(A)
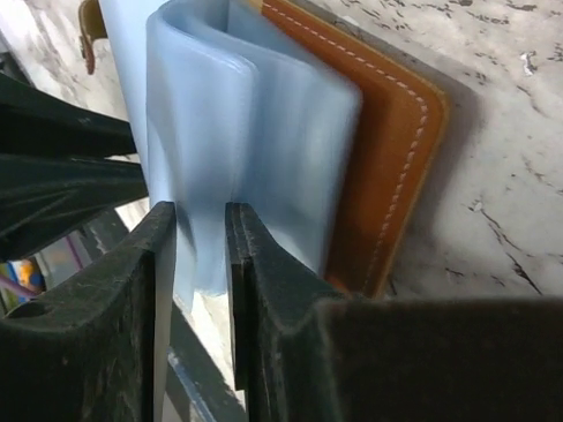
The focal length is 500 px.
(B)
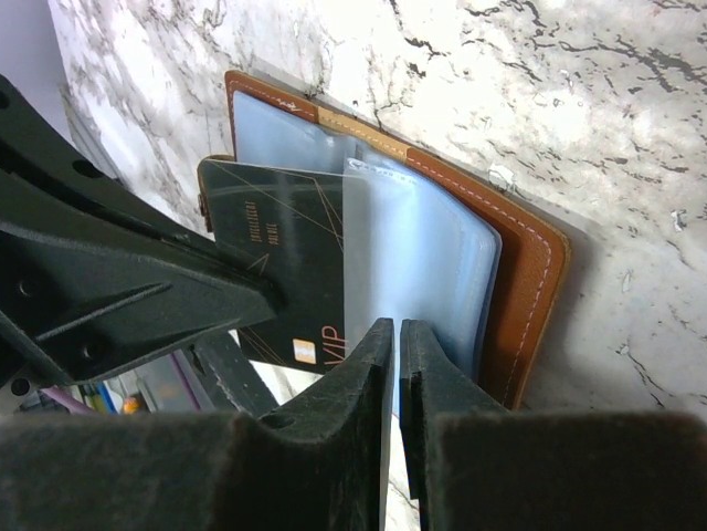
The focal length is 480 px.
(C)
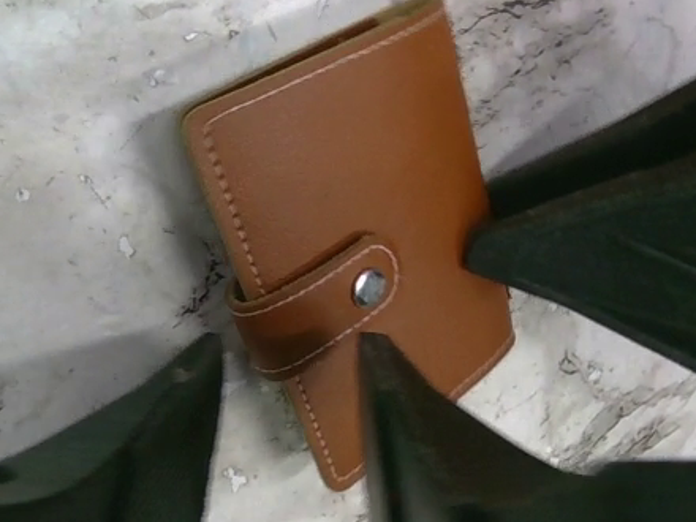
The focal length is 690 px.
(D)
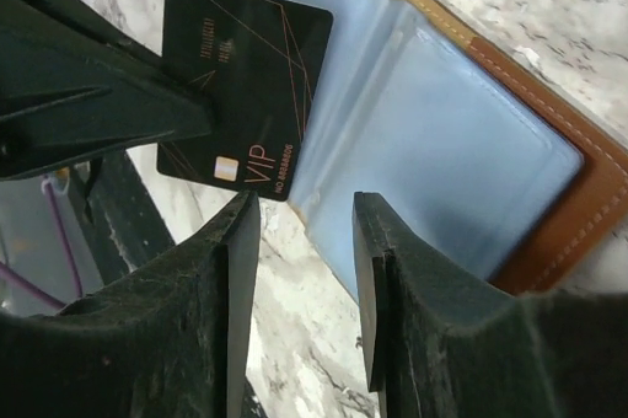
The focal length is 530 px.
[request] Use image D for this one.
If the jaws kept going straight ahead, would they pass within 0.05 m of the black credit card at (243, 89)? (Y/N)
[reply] Y
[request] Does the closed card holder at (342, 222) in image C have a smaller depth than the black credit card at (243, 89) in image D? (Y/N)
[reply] Y
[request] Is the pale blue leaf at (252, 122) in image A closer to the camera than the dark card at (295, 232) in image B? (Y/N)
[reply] Y
